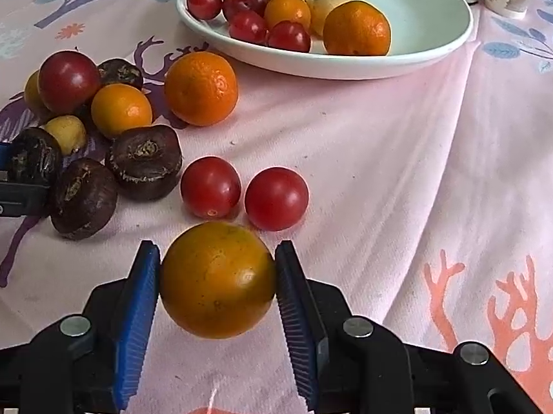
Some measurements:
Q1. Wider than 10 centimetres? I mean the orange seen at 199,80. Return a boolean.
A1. false

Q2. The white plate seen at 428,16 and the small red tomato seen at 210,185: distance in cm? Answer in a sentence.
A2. The white plate seen at 428,16 and the small red tomato seen at 210,185 sit about 27.0 centimetres from each other.

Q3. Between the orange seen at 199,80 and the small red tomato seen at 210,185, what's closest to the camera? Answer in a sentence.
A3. From the camera's viewpoint, the closer of the orange seen at 199,80 and the small red tomato seen at 210,185 is the small red tomato.

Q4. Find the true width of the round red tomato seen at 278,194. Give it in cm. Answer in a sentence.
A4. A gripper closing on the round red tomato seen at 278,194 needs an opening of about 2.9 centimetres.

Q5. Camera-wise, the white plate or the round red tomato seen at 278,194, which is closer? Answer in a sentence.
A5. Of the white plate and the round red tomato seen at 278,194, the one in front from the camera's view is the round red tomato.

